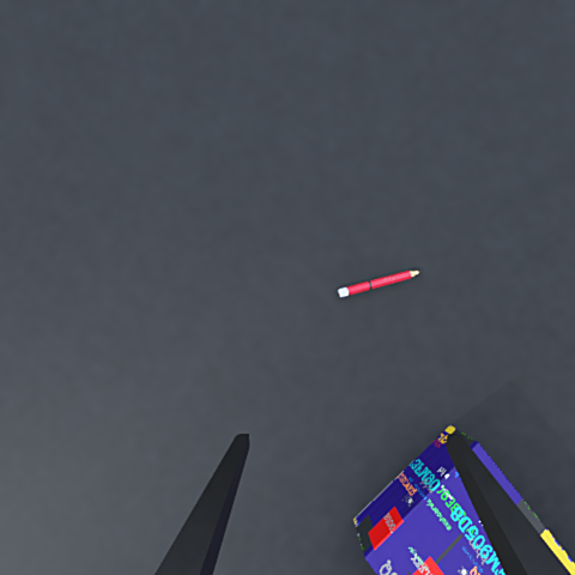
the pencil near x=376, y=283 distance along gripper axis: 18 cm.
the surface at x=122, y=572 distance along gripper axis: 6 cm.
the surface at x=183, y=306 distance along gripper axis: 16 cm.
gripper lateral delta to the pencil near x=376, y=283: Right by 4 cm.
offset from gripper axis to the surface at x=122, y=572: Left by 17 cm; down by 19 cm.
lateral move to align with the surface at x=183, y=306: Left by 14 cm.
